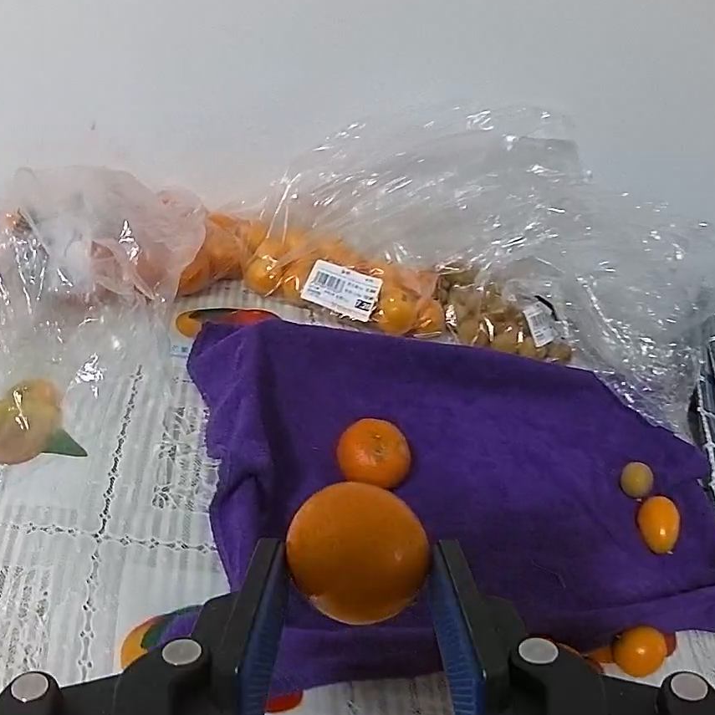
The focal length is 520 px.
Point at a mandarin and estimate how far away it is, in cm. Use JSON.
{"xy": [374, 452], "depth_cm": 27.7}
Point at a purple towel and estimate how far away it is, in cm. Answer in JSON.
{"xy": [491, 421], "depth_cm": 36.5}
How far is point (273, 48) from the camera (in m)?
0.338
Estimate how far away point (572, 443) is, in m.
0.371
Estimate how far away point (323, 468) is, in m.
0.295
